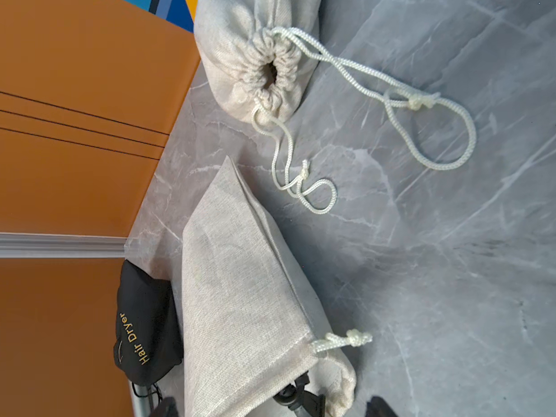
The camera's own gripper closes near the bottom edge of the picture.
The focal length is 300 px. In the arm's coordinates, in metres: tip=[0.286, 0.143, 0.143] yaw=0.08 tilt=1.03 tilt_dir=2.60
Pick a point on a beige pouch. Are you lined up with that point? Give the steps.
Beige pouch: pixel (258, 332)
Where the gripper would land if it went straight down: (459, 345)
Offset right in the picture ≈ -0.097 m
Offset up in the picture ≈ -0.002 m
Picture right, in the arm's axes = (cos(yaw), sin(yaw)) = (cos(0.08), sin(0.08)) = (0.997, 0.080)
Picture up, in the arm's axes = (-sin(yaw), cos(yaw)) = (-0.080, 0.997)
Move = offset right * picture right + offset up * picture up = -0.097 * (0.997, 0.080) + (-0.002) * (-0.080, 0.997) = (-0.097, -0.010) m
Target = tip + move = (0.286, 0.143) + (-0.097, -0.010) = (0.189, 0.133) m
Distance to move = sqrt((-0.097)^2 + (-0.010)^2) = 0.098 m
Lined up (within 0.02 m)? 0.098 >= 0.02, so no
